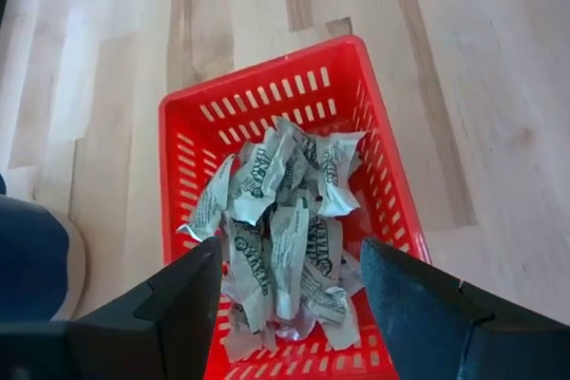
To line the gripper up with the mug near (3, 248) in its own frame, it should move 15.2 cm to the left and 3.7 cm down.
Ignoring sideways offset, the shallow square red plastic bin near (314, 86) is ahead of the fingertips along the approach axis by 10.0 cm.
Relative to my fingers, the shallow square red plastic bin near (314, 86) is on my right.
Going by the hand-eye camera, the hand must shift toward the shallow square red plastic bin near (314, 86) up.
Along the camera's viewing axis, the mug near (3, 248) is 18.6 cm out.
